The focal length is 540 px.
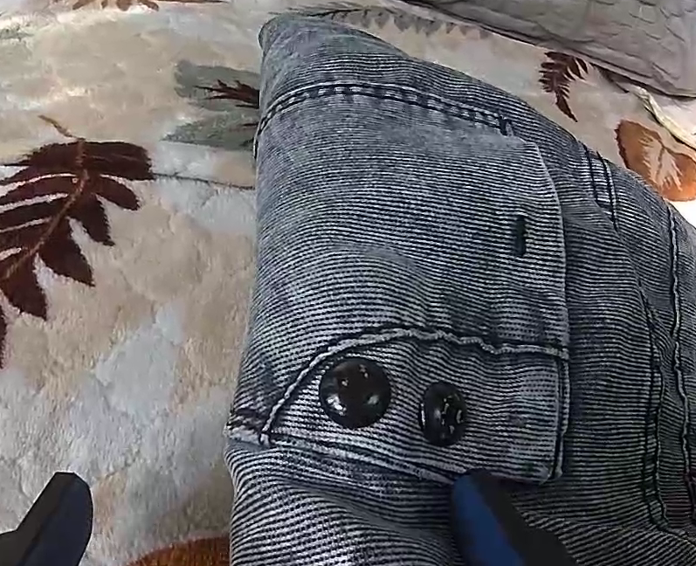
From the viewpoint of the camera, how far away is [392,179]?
13.8 centimetres

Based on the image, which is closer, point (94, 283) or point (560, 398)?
point (560, 398)

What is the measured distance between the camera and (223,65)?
280 mm

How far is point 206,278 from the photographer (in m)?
0.178

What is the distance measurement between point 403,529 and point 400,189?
0.269 feet

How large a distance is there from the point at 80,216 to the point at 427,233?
0.410 ft

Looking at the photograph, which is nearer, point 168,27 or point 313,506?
point 313,506

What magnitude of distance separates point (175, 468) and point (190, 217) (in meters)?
0.098

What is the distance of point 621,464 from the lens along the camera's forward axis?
5.00 inches

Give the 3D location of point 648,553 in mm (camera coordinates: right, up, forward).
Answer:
(81, -66, 110)

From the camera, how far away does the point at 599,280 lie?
0.148 metres

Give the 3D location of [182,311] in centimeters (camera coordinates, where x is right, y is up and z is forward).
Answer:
(-5.3, -0.9, 16.5)

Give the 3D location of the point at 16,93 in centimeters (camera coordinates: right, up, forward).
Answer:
(-15.8, 9.9, 21.4)

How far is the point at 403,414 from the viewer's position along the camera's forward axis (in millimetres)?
107

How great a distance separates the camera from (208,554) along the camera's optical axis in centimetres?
11.9

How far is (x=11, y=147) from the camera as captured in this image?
0.615 feet

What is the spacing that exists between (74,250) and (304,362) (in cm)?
10.6

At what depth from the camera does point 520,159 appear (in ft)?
0.520

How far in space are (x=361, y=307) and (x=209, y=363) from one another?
2.50 inches

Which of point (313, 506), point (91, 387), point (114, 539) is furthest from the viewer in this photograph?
point (91, 387)

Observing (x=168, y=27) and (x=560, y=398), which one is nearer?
(x=560, y=398)

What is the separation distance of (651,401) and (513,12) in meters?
0.424

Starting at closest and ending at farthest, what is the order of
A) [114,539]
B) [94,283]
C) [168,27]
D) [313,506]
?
[313,506]
[114,539]
[94,283]
[168,27]
